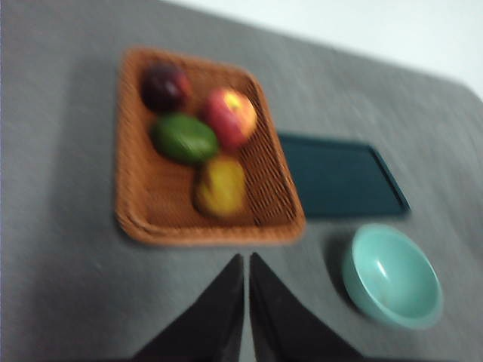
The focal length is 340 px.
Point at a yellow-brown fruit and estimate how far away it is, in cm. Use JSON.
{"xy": [221, 185], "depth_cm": 36.7}
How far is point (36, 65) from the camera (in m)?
0.447
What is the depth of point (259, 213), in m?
0.419
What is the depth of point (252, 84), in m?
0.503
